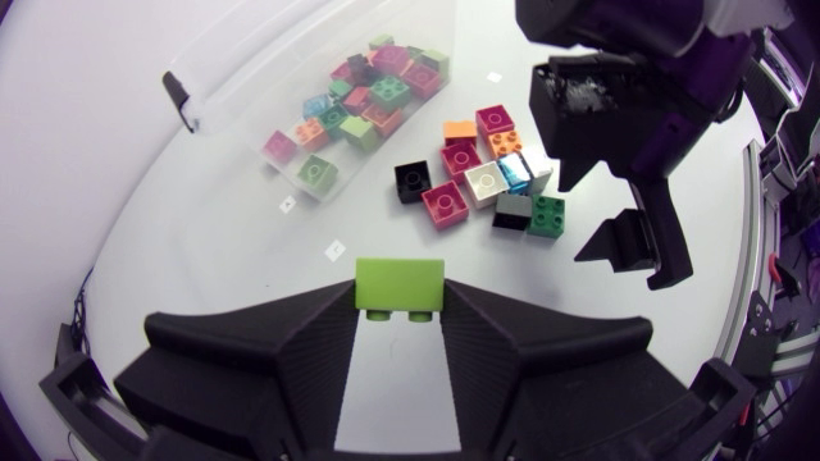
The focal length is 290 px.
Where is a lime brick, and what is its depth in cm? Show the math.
Position in the image: (399, 274)
Endpoints: (398, 310), (399, 258)
Apparent span = √((399 − 398)² + (310 − 258)²) = 52 px
Real span ≈ 1.9 cm
Distance from the camera = focal length × real span / apparent span = 290 × 1.9 / 52 = 10.6 cm
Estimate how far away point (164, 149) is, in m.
0.441
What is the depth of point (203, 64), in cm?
22.7
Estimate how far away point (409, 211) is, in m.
0.276
